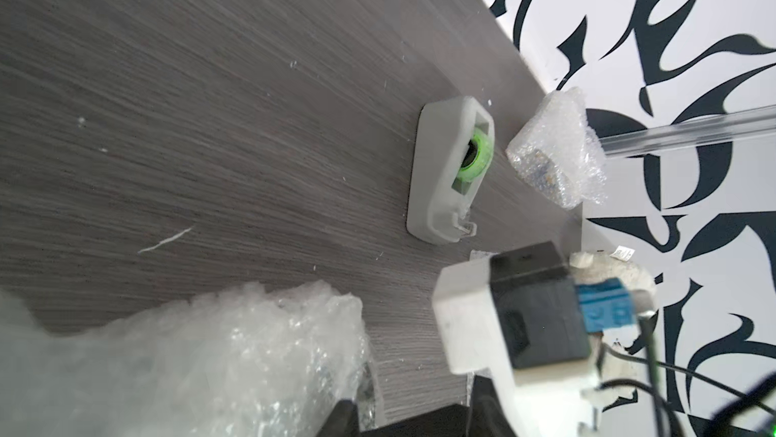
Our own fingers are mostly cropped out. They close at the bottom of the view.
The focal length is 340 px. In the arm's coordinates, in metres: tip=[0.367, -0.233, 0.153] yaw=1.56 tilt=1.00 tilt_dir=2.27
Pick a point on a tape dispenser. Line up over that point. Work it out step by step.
Tape dispenser: at (447, 176)
Spot straight below the gripper: (218, 352)
Error right in the image ≈ 0.156 m
Error up in the image ≈ 0.110 m
Image right, in the arm's axes = (cos(yaw), sin(yaw)) = (cos(1.56), sin(1.56)) = (0.011, 1.000)
Image up, in the arm's axes = (-sin(yaw), cos(yaw)) = (-1.000, 0.011)
Move = error right · image right + error up · image up = 0.156 · (0.011, 1.000) + 0.110 · (-1.000, 0.011) = (-0.108, 0.157) m
New position = tip + move = (0.367, -0.233) + (-0.108, 0.157) = (0.259, -0.076) m
Length of the move = √((-0.108)² + 0.157²) = 0.191 m
Lined up to begin with (within 0.02 m)? 0.191 ≥ 0.02, so no
